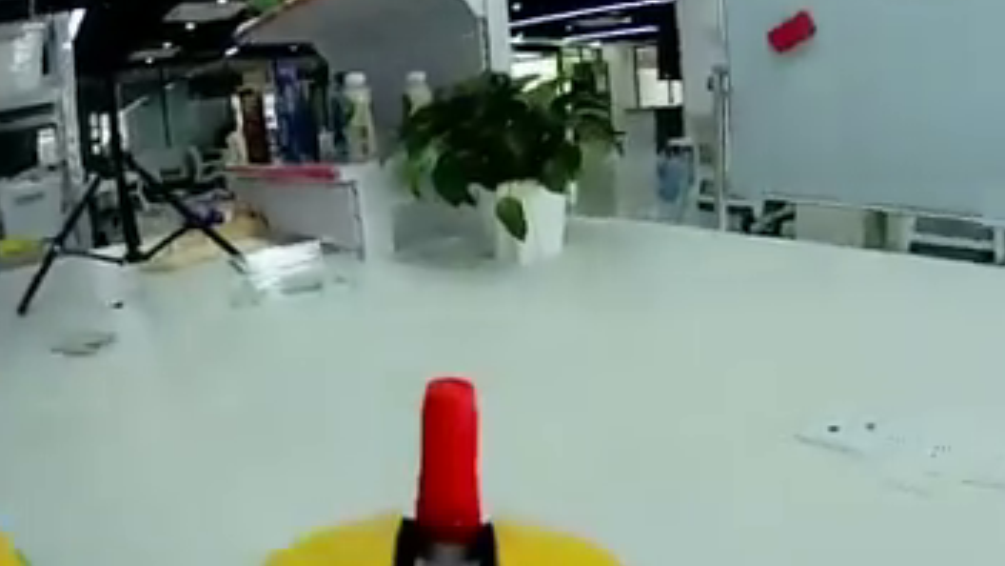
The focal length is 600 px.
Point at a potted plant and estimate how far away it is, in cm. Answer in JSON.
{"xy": [498, 144], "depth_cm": 86.5}
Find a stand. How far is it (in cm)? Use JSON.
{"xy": [135, 255], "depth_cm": 107.5}
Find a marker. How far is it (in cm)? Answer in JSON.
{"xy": [446, 513], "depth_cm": 10.8}
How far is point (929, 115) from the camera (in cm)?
87.0
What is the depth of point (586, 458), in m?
0.410
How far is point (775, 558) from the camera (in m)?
0.271
